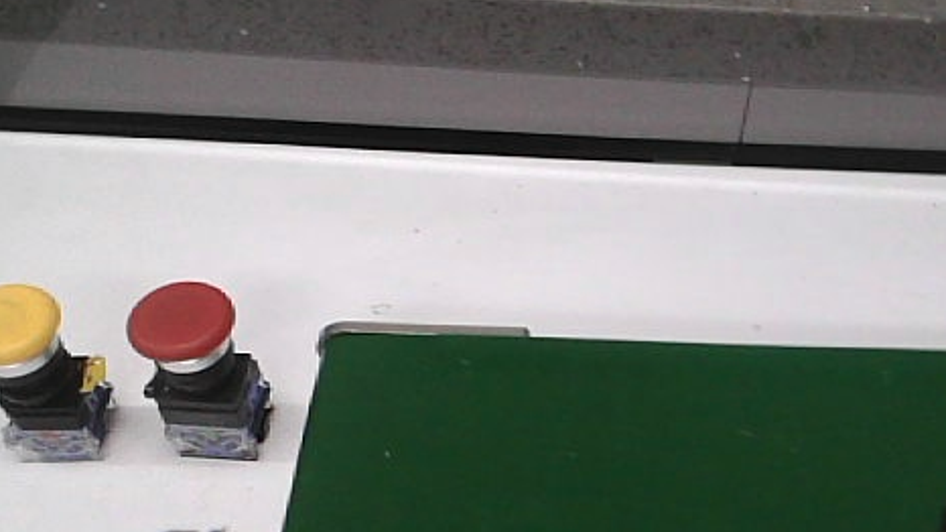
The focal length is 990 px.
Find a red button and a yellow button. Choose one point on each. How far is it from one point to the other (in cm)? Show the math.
Red button: pixel (183, 319), depth: about 37.2 cm
Yellow button: pixel (7, 323), depth: about 36.8 cm
Gap in the image plane: about 6.3 cm
Depth gap = 37.2 - 36.8 = 0.4 cm
Total distance = sqrt(gap in the image plane^2 + depth gap^2) = sqrt(6.3^2 + 0.4^2) = 6.3 cm
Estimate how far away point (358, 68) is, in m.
0.514
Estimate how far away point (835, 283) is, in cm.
49.7
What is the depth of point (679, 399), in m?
0.363
